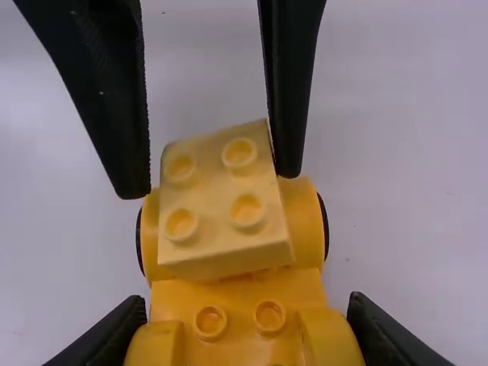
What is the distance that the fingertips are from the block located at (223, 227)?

31 millimeters

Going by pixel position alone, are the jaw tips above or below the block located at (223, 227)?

below

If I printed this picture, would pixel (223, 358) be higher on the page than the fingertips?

no

